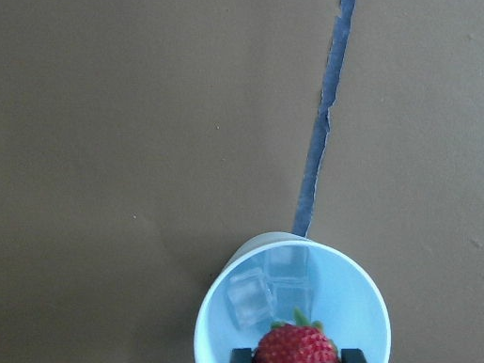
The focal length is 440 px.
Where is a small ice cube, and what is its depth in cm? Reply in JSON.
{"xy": [250, 296], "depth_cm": 24.6}
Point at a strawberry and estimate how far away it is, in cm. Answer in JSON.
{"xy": [300, 343], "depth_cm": 14.7}
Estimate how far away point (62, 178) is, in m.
0.246
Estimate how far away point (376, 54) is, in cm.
26.3
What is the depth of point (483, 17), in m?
0.269
